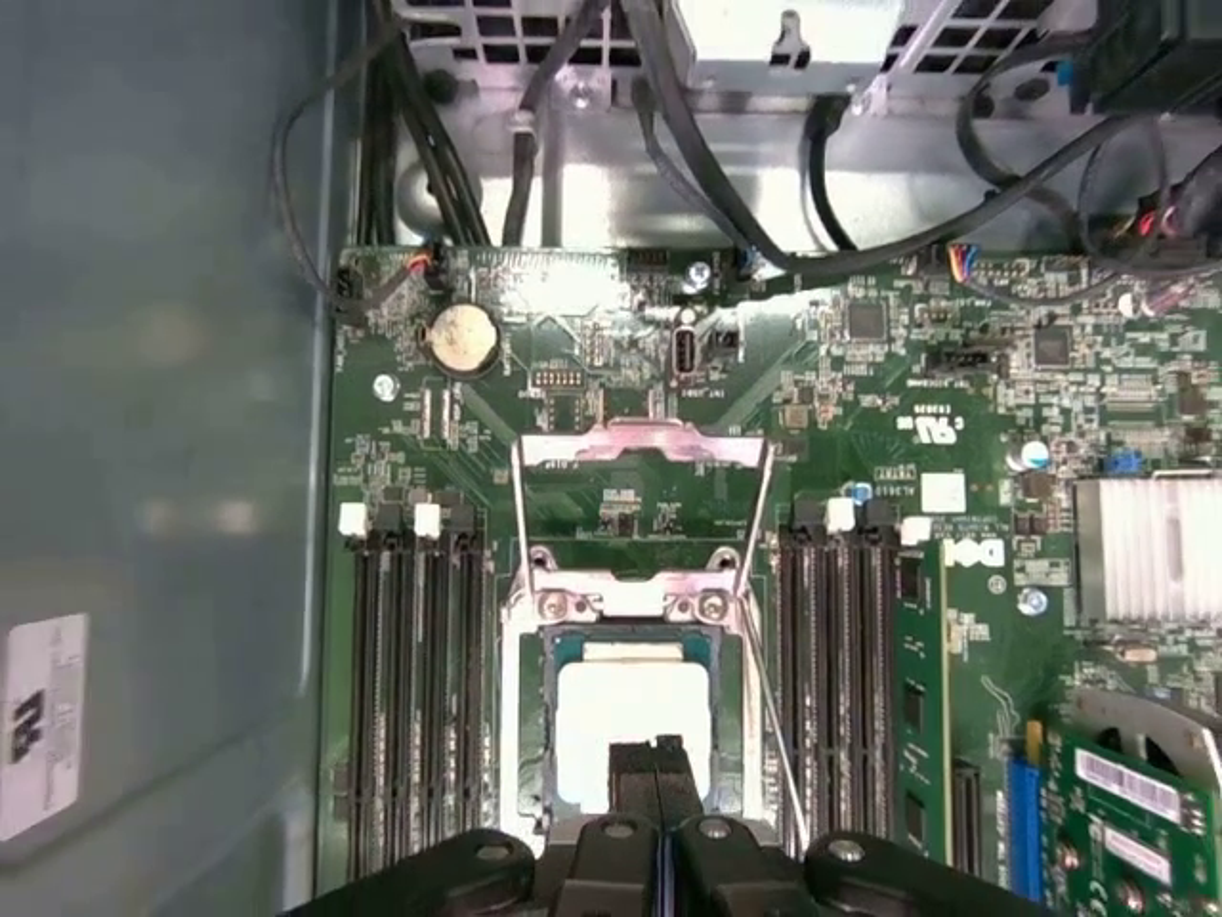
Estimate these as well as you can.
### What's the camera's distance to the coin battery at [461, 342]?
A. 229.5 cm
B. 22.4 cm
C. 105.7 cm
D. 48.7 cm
B. 22.4 cm

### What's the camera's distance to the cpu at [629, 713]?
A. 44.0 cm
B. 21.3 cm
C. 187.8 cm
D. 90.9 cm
B. 21.3 cm

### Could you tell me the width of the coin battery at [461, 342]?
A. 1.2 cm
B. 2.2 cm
B. 2.2 cm

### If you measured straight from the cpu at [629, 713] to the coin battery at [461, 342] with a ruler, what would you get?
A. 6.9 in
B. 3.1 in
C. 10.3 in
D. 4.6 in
D. 4.6 in

